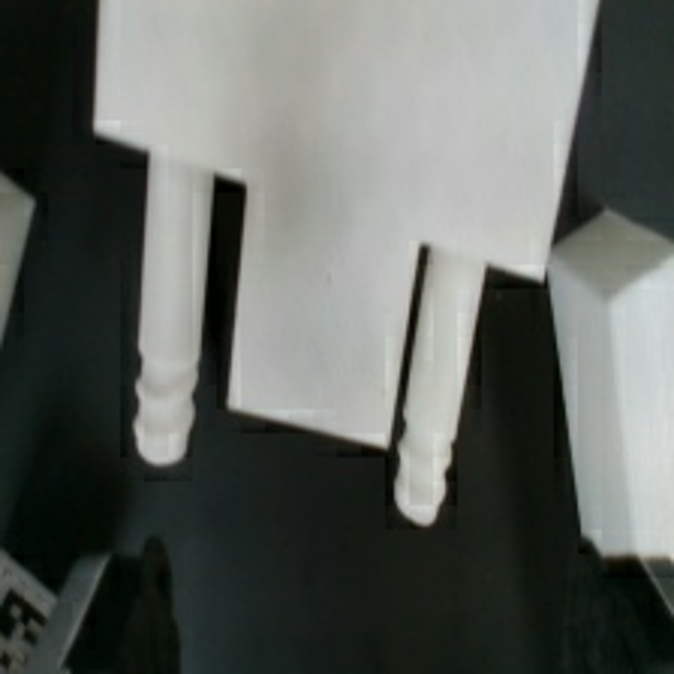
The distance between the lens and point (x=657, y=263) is 11.5 cm.
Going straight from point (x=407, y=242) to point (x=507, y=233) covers 2.3 cm.
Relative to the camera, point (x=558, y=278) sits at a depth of 13.6 cm.
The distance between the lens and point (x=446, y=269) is 11.6 cm.
